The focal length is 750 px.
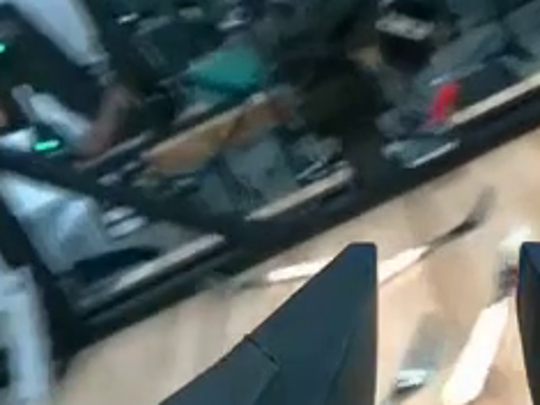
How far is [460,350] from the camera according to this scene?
0.45 m

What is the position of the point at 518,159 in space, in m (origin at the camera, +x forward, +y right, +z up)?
(0.680, 0.234, 0.040)

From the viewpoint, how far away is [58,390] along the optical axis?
2.467 ft

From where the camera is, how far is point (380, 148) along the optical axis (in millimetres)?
753

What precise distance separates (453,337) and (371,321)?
15.94 inches

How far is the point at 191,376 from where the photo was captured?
62.5 centimetres

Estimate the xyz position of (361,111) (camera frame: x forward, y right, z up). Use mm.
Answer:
(736, 93, 90)

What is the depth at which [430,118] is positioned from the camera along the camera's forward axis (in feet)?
2.64

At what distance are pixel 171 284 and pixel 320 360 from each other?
2.449ft

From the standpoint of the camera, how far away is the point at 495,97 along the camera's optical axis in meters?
0.83

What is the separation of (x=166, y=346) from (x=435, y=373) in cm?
32.7

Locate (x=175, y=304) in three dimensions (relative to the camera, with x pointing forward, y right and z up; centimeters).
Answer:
(79.7, -9.2, -10.3)

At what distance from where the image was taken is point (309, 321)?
80 millimetres

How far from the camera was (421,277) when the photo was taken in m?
0.57

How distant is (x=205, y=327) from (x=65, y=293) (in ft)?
0.61

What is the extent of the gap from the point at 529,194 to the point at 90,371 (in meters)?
0.44

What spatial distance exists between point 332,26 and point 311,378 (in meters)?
0.53

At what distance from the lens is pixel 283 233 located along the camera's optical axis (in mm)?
773
